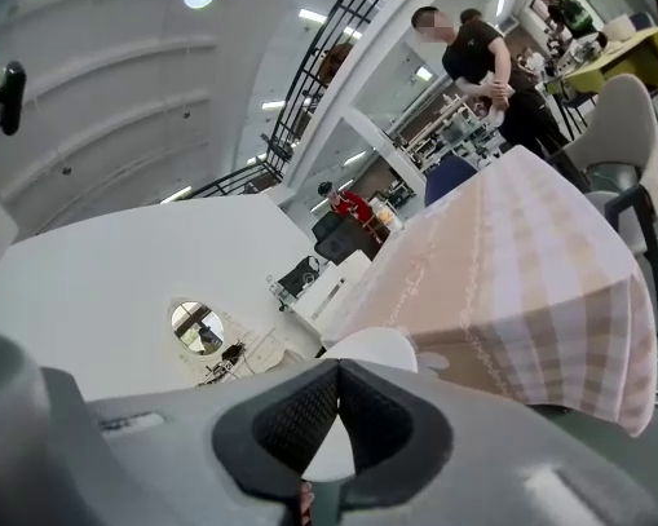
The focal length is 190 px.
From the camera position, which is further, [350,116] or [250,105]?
[250,105]

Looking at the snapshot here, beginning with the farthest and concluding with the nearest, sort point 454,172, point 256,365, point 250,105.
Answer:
point 250,105
point 256,365
point 454,172

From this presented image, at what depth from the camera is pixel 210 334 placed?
5.405ft

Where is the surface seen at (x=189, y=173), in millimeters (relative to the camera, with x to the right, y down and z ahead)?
(-3822, -2405, 4450)

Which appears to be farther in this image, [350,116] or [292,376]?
[350,116]

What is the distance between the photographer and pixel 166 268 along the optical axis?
5.255 ft

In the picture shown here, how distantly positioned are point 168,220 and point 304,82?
3197 mm

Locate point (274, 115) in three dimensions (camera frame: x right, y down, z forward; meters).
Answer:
(-1.344, -3.542, 3.984)

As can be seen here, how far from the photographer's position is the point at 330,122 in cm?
287.4

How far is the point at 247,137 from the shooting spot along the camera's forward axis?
4287mm

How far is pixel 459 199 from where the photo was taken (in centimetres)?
54.5

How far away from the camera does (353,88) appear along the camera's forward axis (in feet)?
7.65

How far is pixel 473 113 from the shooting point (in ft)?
6.27

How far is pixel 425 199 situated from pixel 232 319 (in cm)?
191.1

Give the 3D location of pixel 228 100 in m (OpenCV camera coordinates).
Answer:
(-2.248, -3.542, 3.285)

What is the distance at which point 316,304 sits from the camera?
3.053 ft

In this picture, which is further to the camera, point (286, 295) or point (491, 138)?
point (491, 138)

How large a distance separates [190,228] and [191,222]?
66 millimetres

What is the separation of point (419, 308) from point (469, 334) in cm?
11.4

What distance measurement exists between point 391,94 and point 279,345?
4446mm

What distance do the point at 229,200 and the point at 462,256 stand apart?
2449mm

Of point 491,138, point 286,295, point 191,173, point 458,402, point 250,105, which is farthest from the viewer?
point 191,173

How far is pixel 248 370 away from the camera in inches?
52.86
